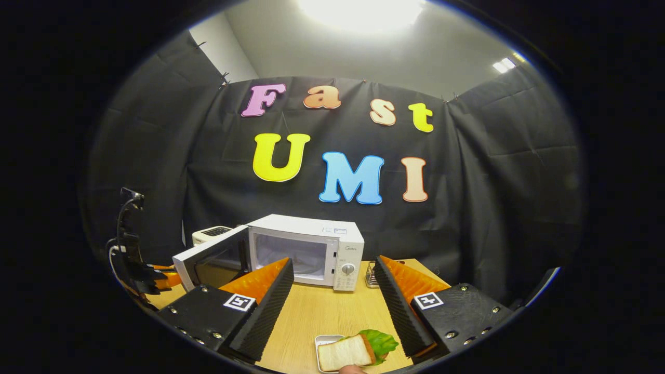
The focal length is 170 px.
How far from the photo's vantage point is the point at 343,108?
93.8 centimetres

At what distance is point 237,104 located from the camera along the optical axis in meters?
0.855

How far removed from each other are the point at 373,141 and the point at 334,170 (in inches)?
12.26

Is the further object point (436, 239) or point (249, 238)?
point (436, 239)

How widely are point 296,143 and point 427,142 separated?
0.846 metres

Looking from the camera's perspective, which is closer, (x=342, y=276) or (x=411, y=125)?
(x=342, y=276)

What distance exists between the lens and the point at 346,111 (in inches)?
36.89

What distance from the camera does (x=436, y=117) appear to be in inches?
38.06

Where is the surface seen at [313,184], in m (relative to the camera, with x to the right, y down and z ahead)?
(-0.112, -0.039, 0.878)

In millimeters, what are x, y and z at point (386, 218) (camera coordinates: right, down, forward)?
(289, 177, 884)

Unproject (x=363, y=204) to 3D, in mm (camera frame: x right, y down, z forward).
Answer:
(157, 89, 887)

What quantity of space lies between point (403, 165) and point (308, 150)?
0.569 m

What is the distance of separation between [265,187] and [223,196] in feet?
0.906

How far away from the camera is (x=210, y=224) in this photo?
792mm

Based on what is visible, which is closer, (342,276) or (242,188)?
(342,276)

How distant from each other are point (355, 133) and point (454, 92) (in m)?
1.036

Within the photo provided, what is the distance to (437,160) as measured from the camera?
93.2 cm

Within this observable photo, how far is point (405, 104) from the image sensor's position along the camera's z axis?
97.8cm

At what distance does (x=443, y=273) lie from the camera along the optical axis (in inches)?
30.44

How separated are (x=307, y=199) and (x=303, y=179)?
12.2 cm

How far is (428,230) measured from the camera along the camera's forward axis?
0.873 metres
